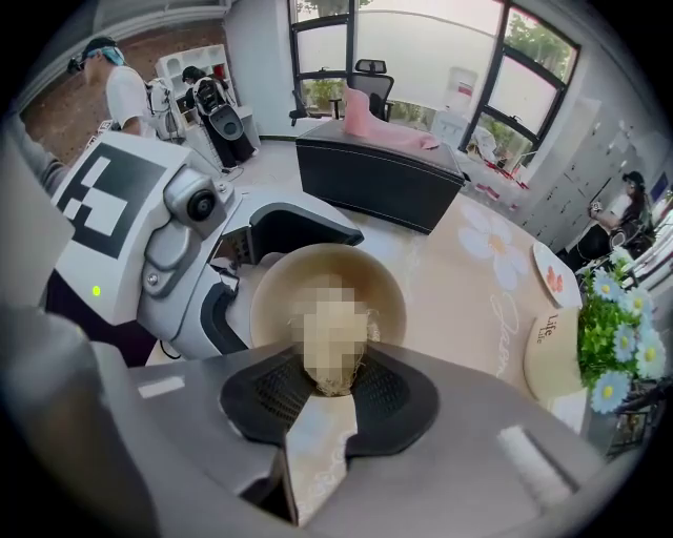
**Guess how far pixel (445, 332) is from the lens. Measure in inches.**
5.7 inches

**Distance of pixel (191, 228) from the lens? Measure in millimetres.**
67 millimetres

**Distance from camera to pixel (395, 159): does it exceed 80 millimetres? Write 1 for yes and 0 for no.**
1

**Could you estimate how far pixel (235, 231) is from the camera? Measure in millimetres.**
94 millimetres

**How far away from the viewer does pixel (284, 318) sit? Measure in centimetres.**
14.5 centimetres

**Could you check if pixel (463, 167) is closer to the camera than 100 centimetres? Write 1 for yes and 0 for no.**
0

